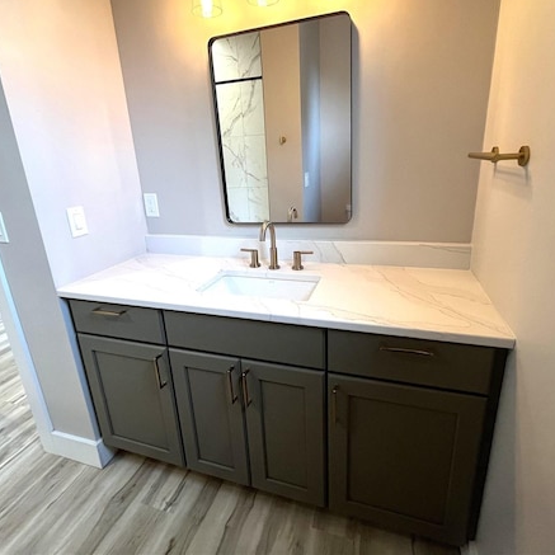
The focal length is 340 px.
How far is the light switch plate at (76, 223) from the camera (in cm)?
147.9
